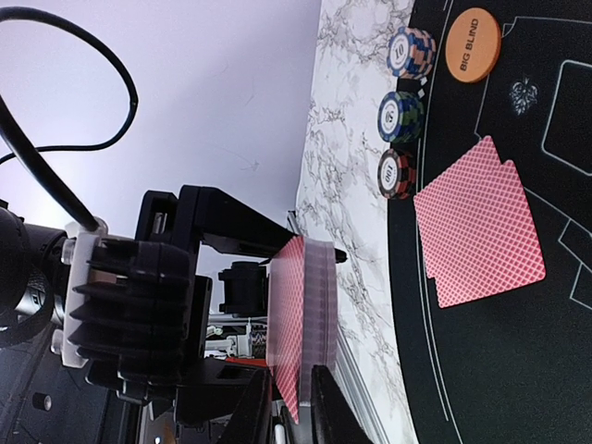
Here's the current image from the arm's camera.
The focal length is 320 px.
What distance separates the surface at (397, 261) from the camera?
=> ~25.0 cm
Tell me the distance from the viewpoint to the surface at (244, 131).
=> ~60.5 cm
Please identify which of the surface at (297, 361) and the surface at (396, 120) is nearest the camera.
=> The surface at (297, 361)
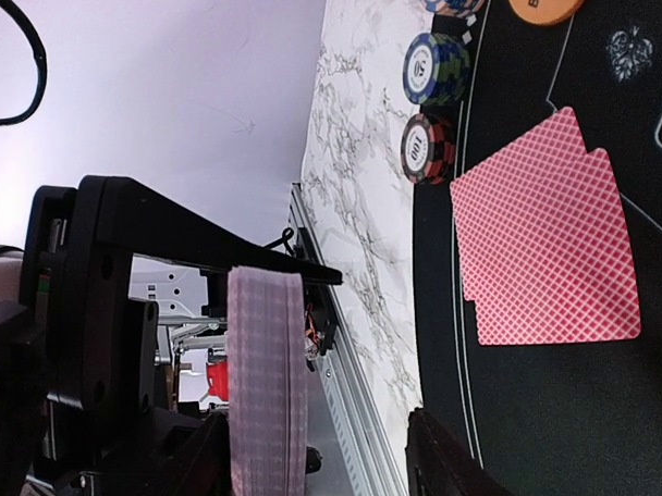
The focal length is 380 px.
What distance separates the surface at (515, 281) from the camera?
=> ~14.5 cm
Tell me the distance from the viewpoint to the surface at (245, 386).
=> ~7.1 cm
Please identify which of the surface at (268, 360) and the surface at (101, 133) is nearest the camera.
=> The surface at (268, 360)
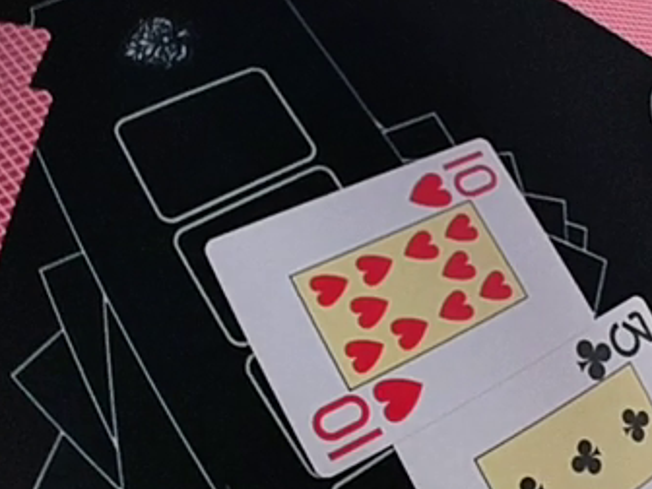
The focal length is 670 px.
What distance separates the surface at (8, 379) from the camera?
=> ~13.9 cm
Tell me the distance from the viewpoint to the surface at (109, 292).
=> ~15.2 cm
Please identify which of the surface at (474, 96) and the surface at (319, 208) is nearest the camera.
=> The surface at (319, 208)
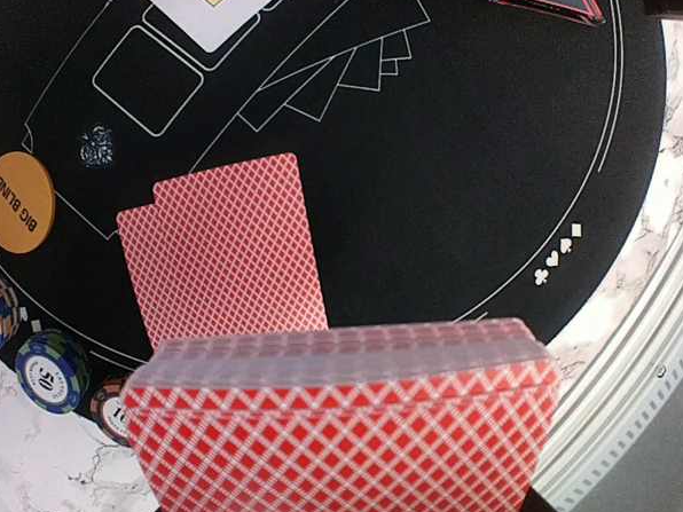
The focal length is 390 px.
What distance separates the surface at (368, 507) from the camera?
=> ~5.1 cm
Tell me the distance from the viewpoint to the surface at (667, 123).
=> ~17.4 cm
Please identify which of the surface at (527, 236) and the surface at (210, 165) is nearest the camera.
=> The surface at (210, 165)
